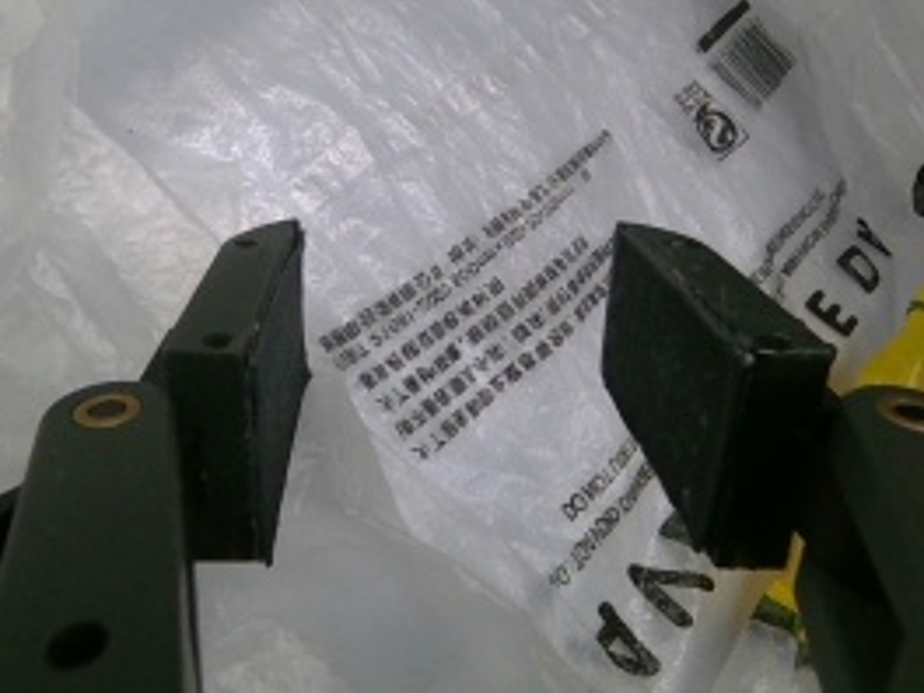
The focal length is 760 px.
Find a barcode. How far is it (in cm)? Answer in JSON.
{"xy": [750, 61], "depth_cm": 22.7}
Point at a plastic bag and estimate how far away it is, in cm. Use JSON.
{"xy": [33, 68], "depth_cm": 13.9}
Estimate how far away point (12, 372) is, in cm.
11.8
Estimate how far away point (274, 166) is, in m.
0.148
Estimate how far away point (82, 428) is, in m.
0.067
